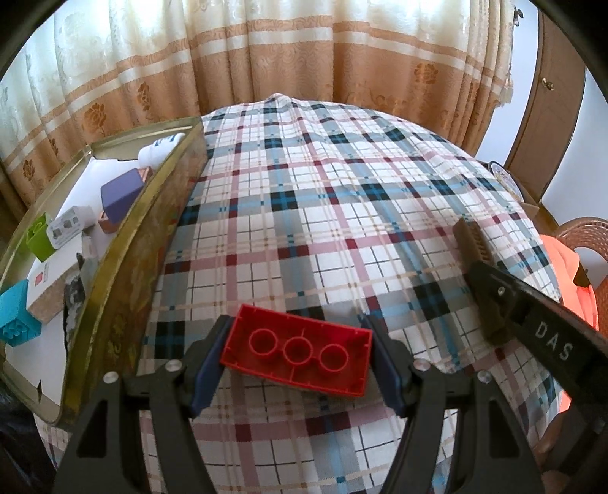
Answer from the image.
Prompt: What distance is the spot at (401,111) from the camera at? Report lengths in inches. Answer in JSON.
Response: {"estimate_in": 22.0}

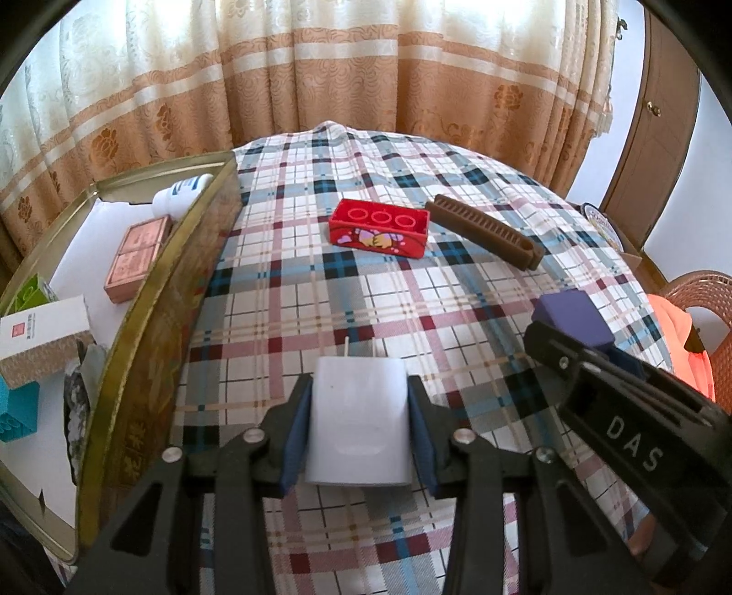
Prompt: What distance is the spot at (540,289) from the camera at? Report lengths in inches. Answer in JSON.
Response: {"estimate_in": 6.6}

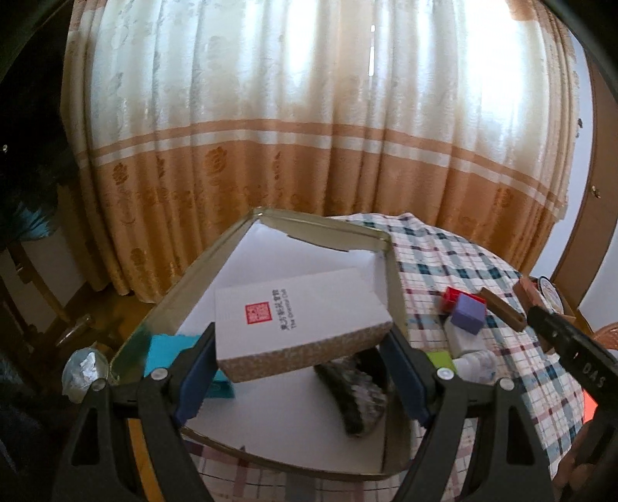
Prompt: What distance is the spot at (129,204) from the camera at? Report lengths in inches. Answer in JSON.
Response: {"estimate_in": 26.4}

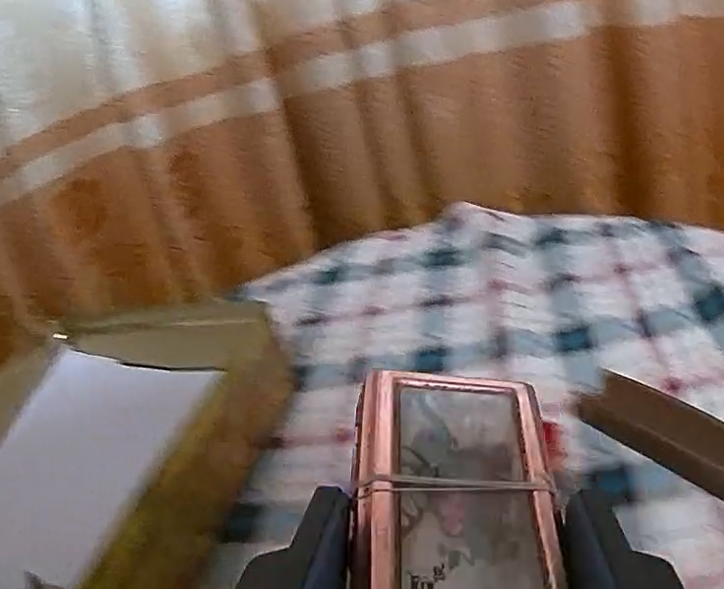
Prompt: What distance is the spot at (465,535) from the camera at? Report lengths in inches. Answer in JSON.
Response: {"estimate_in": 4.0}

